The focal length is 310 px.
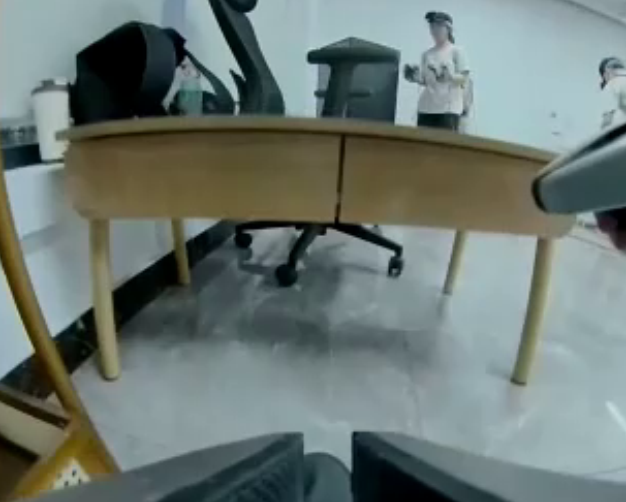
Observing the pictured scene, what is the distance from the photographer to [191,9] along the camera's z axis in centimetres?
106.7

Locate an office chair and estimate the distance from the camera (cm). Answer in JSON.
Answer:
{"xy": [255, 60], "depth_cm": 84.5}

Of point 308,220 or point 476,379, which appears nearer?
point 308,220

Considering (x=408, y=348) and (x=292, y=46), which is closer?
(x=408, y=348)

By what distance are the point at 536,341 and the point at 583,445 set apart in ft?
0.714

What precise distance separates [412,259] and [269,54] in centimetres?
182.5

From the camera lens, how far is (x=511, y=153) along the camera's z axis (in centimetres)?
37.0

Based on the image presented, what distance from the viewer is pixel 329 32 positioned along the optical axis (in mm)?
3005

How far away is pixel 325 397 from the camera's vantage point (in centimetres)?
51.0

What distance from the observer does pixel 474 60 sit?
3.005 meters

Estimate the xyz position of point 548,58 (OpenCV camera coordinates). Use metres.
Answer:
(2.801, -2.395, 2.890)

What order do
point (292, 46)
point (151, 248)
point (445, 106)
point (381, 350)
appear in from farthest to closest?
point (292, 46) → point (445, 106) → point (151, 248) → point (381, 350)

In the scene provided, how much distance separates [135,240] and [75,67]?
486mm

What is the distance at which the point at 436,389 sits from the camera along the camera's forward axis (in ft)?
1.743

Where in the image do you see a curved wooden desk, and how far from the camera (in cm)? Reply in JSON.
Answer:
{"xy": [339, 170], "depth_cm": 39.6}

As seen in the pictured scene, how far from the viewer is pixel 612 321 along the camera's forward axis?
0.753 m

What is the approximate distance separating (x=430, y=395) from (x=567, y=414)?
281 millimetres

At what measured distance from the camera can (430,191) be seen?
15.78 inches

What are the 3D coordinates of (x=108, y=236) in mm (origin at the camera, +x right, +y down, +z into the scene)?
(-340, -28, 472)

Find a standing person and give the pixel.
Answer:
(441,79)
